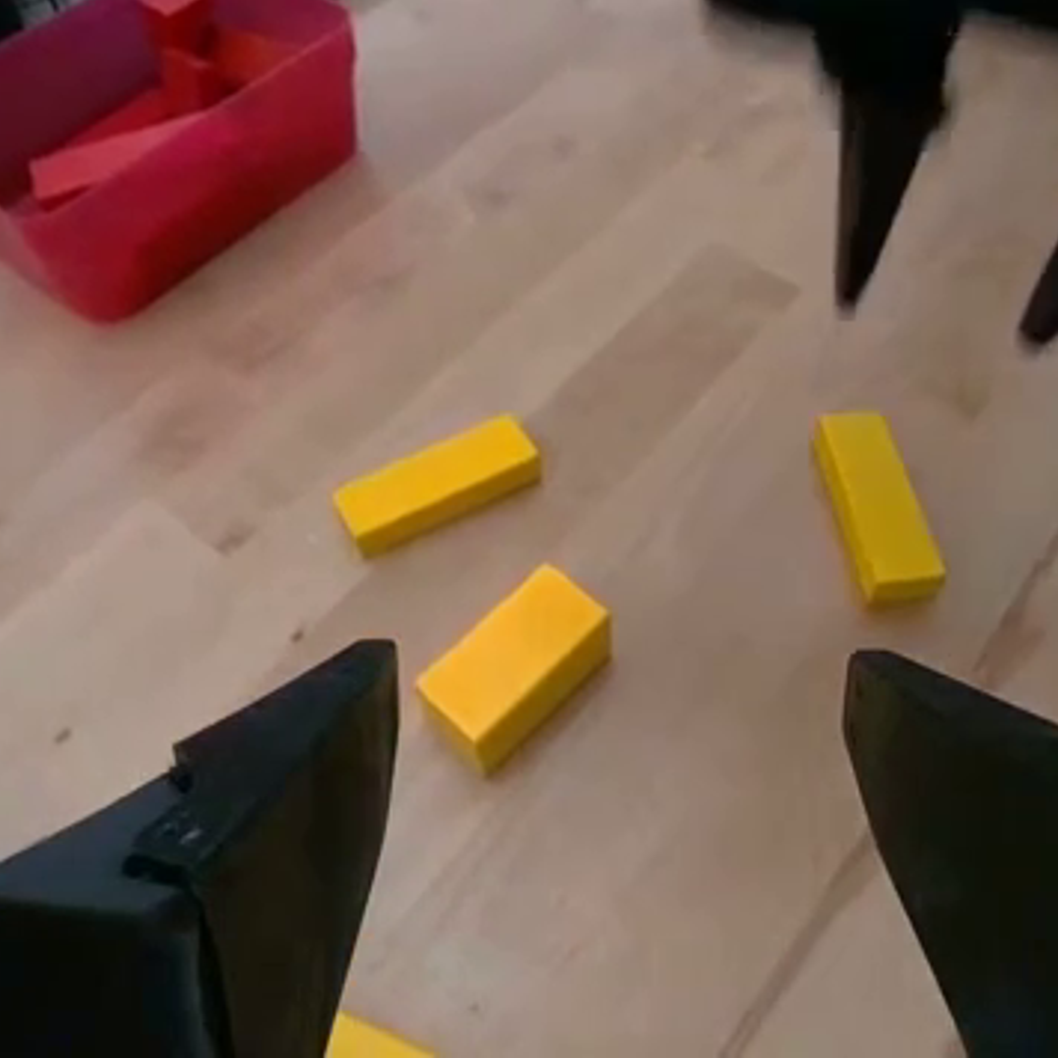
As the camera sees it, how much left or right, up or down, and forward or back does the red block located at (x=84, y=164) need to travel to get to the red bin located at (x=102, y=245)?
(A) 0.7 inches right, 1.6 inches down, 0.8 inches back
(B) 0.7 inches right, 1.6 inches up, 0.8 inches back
(A) 0.7 inches right, 1.6 inches down, 0.8 inches back
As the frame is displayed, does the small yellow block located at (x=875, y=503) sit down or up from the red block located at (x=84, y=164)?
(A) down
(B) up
(A) down
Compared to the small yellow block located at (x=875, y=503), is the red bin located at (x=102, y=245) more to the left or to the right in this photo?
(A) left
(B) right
(A) left
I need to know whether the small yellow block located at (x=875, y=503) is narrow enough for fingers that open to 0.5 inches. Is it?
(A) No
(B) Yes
(A) No
